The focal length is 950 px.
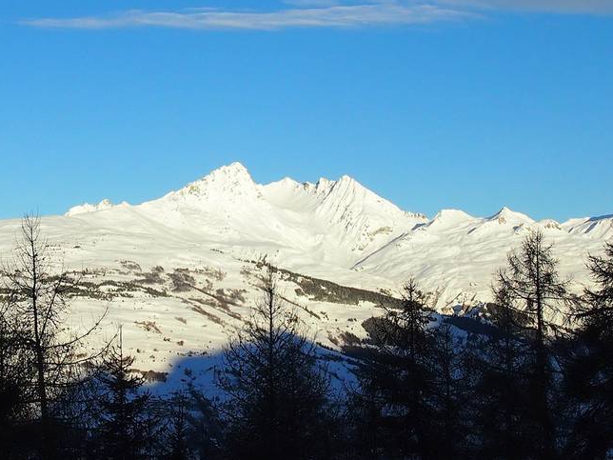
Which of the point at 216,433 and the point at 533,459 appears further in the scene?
the point at 216,433

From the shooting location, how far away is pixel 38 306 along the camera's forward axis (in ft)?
83.6

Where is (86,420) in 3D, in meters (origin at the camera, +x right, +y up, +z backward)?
(-6.16, -5.32, -26.24)

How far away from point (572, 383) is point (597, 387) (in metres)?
0.56

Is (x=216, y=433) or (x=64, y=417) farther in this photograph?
(x=216, y=433)

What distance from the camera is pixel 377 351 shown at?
23.2 metres

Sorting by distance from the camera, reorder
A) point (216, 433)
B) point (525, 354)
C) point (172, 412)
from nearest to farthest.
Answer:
point (172, 412) → point (525, 354) → point (216, 433)

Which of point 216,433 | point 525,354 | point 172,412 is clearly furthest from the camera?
point 216,433

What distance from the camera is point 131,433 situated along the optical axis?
18849 millimetres

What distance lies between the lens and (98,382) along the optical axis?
1037 inches

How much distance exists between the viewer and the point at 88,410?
2270 cm

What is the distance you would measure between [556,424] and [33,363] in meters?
14.0

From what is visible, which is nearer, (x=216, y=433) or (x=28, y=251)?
(x=28, y=251)

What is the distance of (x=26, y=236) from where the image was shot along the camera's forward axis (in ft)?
88.3

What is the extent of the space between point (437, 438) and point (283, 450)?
3501 mm

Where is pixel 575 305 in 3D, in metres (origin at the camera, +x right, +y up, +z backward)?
(6.80, -1.91, -24.33)

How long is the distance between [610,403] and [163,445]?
9.78 m

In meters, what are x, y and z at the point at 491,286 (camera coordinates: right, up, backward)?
(6.25, -1.91, -32.41)

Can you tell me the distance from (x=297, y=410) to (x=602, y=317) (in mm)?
7655

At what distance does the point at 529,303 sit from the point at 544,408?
390 cm

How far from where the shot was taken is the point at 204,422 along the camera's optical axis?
53.6m

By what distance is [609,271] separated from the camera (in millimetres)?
21933

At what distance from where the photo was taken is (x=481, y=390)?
2466cm
